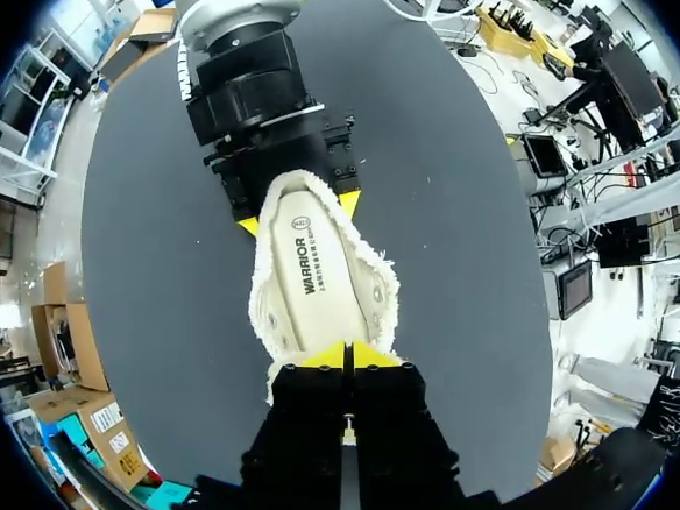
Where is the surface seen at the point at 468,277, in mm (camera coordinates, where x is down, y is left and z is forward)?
(25, -142, 245)

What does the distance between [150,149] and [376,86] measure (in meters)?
0.329

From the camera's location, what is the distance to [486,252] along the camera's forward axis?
248 millimetres

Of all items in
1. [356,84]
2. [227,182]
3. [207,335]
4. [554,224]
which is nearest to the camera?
[227,182]

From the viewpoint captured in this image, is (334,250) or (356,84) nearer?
(334,250)

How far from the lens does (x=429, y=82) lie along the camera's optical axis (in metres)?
0.265

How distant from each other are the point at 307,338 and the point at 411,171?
204 millimetres

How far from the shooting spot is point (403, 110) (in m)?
0.260

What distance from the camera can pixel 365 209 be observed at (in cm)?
24.9

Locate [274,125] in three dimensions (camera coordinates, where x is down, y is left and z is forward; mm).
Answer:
(-96, 50, 160)

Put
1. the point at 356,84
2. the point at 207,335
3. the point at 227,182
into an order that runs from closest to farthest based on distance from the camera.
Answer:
the point at 227,182 → the point at 207,335 → the point at 356,84

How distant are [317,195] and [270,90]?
4.47 inches

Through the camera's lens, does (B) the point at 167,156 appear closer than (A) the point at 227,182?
No

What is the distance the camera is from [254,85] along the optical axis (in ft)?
0.340

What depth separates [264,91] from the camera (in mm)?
108

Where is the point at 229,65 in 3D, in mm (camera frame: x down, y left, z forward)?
(-100, 60, 92)

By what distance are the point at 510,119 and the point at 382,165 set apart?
1550mm

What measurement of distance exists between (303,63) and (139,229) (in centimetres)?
31.7

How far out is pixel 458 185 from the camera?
25.3 centimetres

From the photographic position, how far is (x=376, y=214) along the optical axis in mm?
249

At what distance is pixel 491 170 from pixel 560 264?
893 mm

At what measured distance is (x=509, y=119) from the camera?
3.649ft

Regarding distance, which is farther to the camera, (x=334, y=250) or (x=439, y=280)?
(x=439, y=280)
